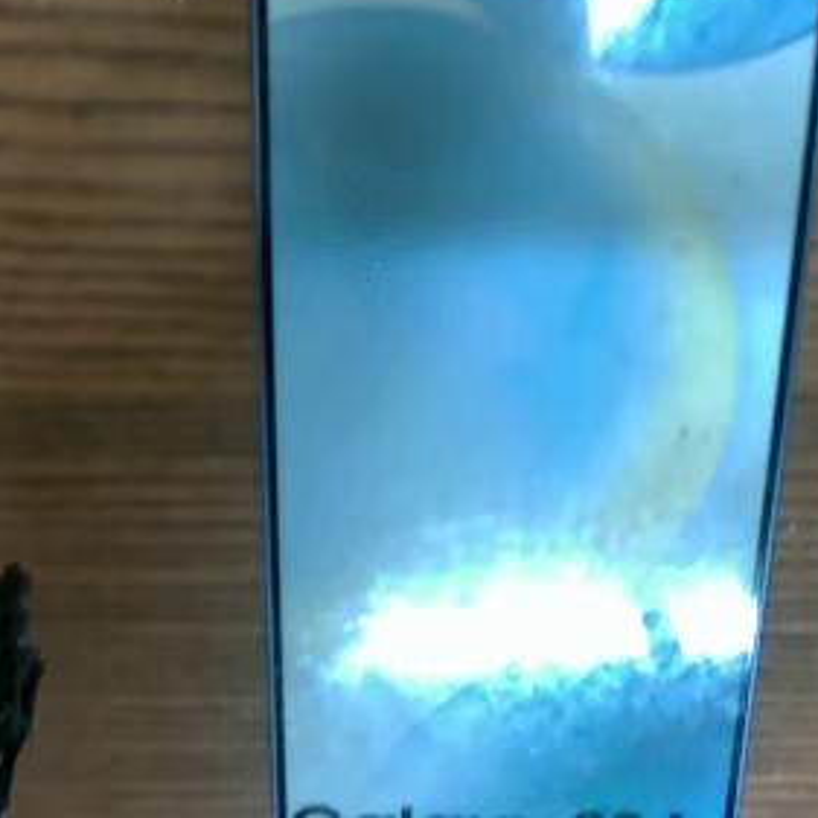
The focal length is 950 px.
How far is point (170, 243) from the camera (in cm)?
13.7
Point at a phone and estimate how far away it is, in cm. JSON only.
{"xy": [545, 42], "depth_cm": 12.6}
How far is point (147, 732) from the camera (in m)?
0.158
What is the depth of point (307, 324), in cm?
13.6
